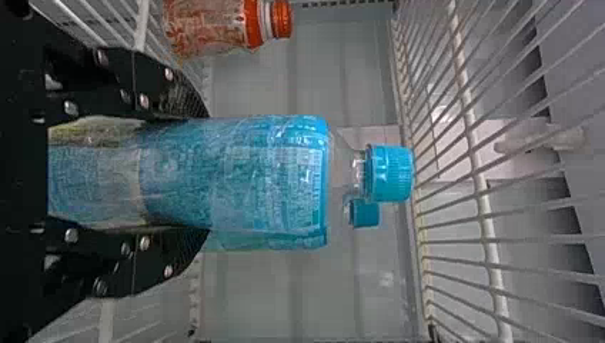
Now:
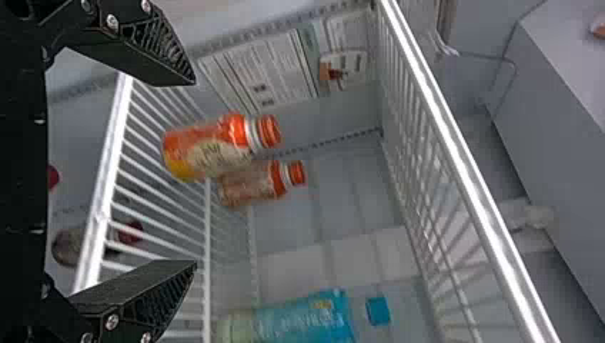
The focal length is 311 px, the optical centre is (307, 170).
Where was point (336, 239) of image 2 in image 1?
hidden
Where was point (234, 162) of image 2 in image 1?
out of view
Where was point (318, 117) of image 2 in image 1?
out of view
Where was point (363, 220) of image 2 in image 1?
[349, 111]
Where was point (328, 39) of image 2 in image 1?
out of view
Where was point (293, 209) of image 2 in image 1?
[264, 82]
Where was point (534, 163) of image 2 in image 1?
[581, 71]
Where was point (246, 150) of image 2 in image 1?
out of view
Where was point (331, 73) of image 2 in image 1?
out of view
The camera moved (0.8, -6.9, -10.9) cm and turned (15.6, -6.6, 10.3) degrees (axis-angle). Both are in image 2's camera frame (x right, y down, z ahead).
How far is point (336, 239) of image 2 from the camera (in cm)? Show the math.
Match in image 1: hidden, so can't triangulate
Estimated depth ≈ 56.3 cm
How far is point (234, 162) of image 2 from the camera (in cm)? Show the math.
Match in image 1: out of view, so can't triangulate
Estimated depth ≈ 34.7 cm
